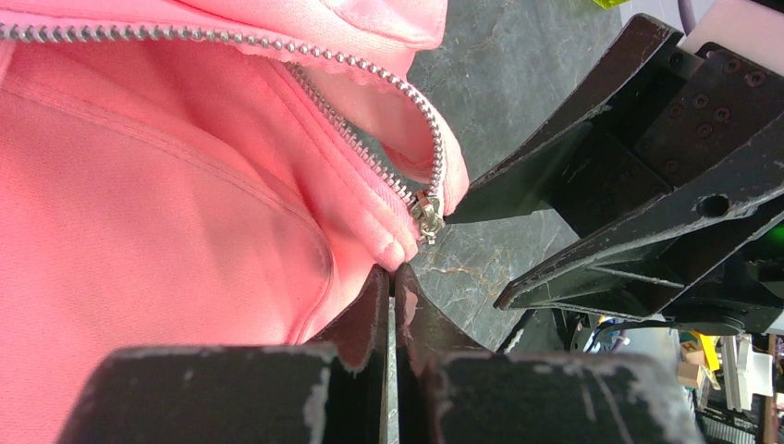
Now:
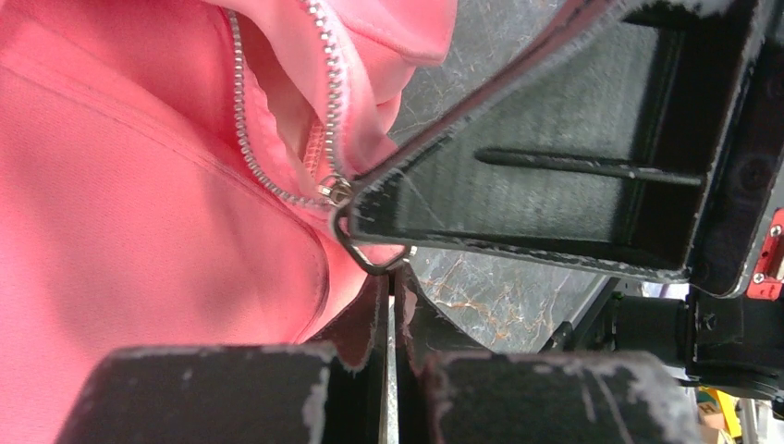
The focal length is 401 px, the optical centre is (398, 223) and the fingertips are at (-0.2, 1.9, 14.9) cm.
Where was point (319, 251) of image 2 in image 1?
[323, 246]
